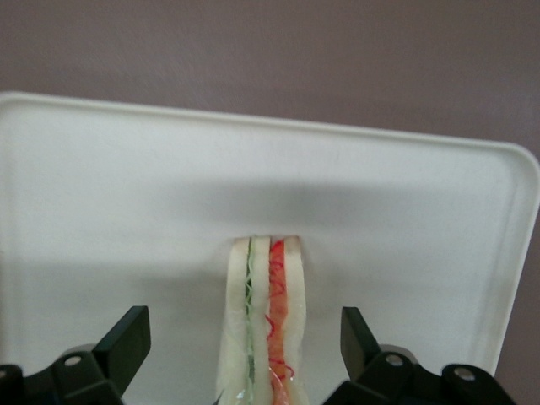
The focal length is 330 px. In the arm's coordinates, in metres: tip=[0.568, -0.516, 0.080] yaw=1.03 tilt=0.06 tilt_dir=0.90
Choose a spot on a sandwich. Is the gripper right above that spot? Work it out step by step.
Sandwich: at (268, 326)
Going straight down, the gripper lands at: (248, 283)
Gap right in the image ~ 0.011 m
Gap up in the image ~ -0.020 m
Image right, in the arm's axes = (cos(yaw), sin(yaw)) = (cos(1.03), sin(1.03)) = (0.515, 0.857)
Image up, in the arm's axes = (-sin(yaw), cos(yaw)) = (-0.857, 0.515)
Move = gap right * image right + gap up * image up = 0.011 * (0.515, 0.857) + (-0.020) * (-0.857, 0.515) = (0.023, -0.001) m
New position = tip + move = (0.568, -0.516) + (0.023, -0.001) = (0.591, -0.517) m
Distance to move = sqrt(0.023**2 + (-0.001)**2) = 0.023 m
Lined up (within 0.02 m)? 0.023 >= 0.02, so no
